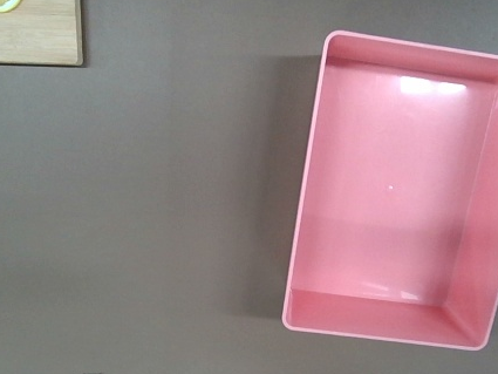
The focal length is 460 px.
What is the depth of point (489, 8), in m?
0.53
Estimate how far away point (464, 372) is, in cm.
64.2
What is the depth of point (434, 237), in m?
0.59
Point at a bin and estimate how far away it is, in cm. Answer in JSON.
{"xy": [409, 190], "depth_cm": 57.9}
